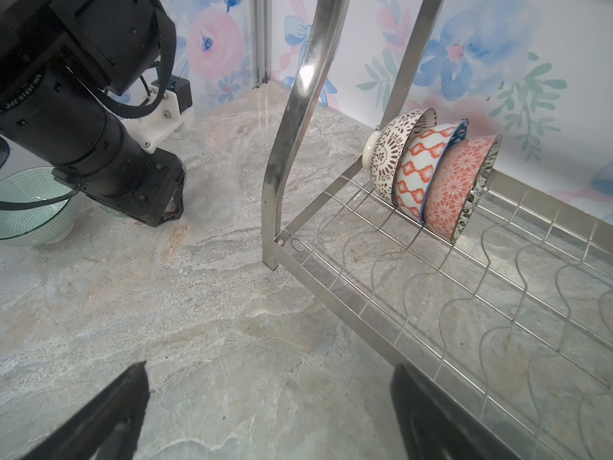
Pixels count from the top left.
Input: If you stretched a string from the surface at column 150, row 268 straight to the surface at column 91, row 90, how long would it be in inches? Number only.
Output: 8.1
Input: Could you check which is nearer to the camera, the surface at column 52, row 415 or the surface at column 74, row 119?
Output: surface at column 74, row 119
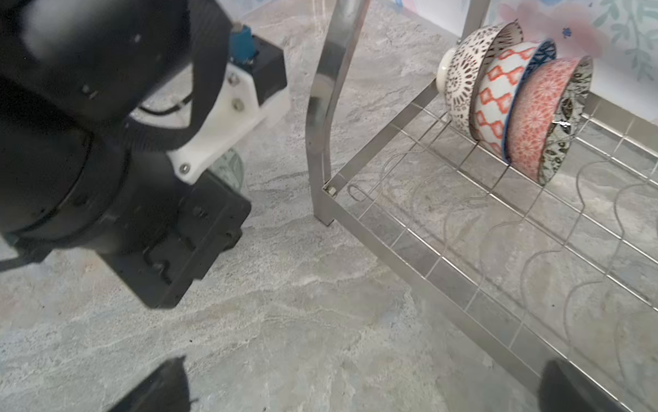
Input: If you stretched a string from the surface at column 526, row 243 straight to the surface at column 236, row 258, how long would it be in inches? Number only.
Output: 11.3
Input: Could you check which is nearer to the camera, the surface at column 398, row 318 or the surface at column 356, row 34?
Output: surface at column 356, row 34
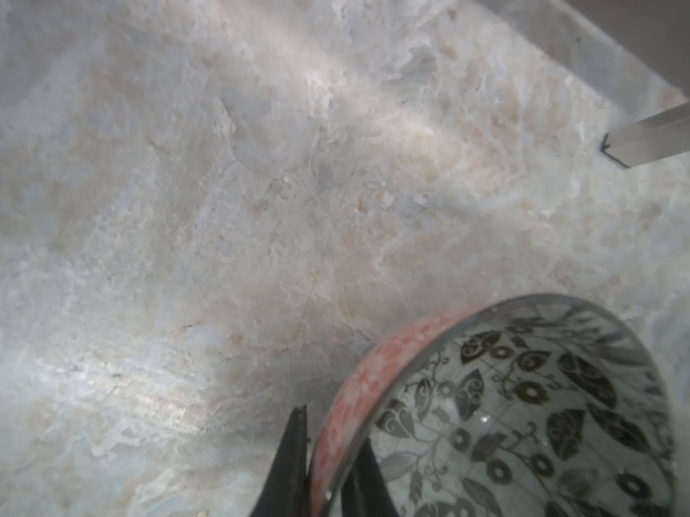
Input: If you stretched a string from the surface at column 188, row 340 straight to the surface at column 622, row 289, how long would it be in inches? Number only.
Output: 8.4
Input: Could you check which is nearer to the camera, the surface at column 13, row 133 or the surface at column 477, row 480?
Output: surface at column 13, row 133
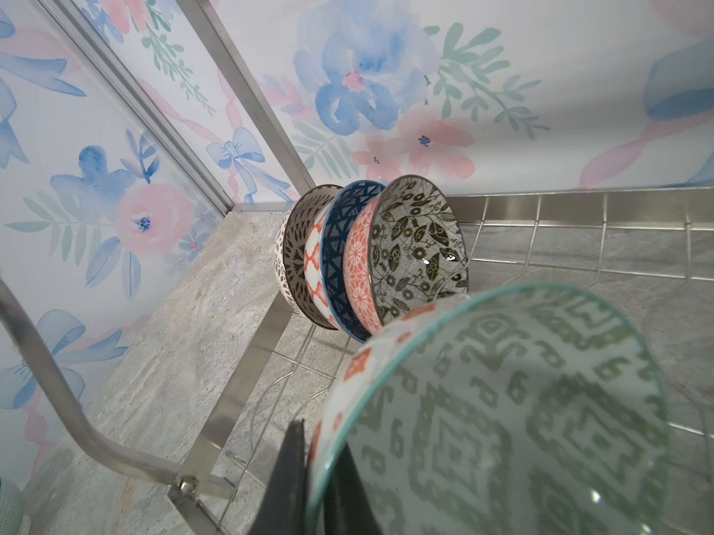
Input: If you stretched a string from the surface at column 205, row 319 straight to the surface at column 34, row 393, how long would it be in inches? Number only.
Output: 11.7
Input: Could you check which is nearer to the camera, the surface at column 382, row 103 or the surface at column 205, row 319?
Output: surface at column 382, row 103
